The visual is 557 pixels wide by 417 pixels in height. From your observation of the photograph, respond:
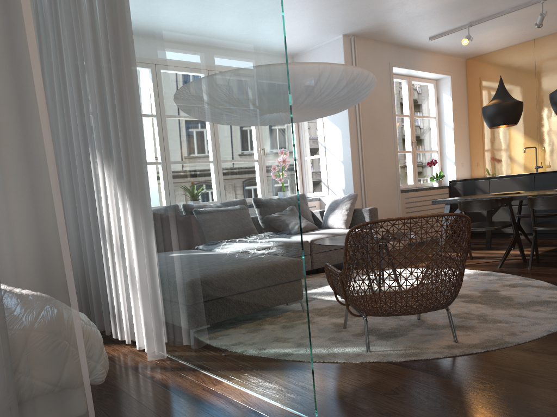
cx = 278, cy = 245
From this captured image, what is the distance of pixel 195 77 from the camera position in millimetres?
2182

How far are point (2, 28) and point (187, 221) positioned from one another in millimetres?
1348

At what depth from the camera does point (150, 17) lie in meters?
2.44

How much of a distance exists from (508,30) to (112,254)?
6.02 m

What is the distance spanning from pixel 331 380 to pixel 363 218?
353 centimetres

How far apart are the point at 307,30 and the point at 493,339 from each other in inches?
174

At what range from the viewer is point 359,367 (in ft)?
7.74

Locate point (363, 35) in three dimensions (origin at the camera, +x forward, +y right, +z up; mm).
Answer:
(6046, 1070, 2632)

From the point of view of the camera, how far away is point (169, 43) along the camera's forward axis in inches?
91.5

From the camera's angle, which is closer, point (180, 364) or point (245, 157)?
point (245, 157)

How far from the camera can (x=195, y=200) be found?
233cm

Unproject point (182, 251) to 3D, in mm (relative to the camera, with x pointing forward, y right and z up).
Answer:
(2503, -500, -37)

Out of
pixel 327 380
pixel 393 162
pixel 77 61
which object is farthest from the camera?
pixel 393 162

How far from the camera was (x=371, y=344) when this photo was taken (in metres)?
2.66

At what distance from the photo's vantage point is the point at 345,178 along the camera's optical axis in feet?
20.4

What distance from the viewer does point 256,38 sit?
181 cm

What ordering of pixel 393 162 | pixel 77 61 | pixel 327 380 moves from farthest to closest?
pixel 393 162 > pixel 77 61 > pixel 327 380

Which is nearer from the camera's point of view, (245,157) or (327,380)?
(245,157)

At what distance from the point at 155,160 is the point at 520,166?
639 centimetres

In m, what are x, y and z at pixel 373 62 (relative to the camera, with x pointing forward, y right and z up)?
(6.31, 1.24, 2.40)

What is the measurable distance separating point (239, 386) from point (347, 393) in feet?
1.68

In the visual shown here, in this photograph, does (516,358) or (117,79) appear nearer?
(516,358)

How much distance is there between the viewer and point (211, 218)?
2.24 meters
